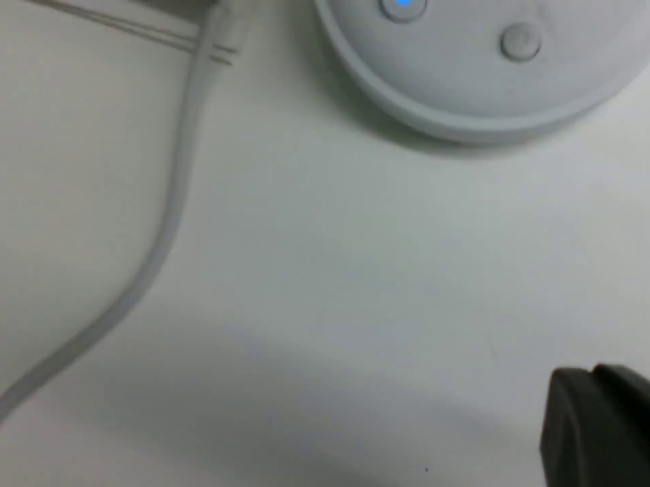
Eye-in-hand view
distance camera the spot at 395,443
24.6 centimetres
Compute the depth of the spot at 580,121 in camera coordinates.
24.1 centimetres
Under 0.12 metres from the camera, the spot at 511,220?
nope
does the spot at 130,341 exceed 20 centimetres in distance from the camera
yep
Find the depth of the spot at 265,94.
25.5 centimetres
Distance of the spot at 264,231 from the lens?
25.5 centimetres
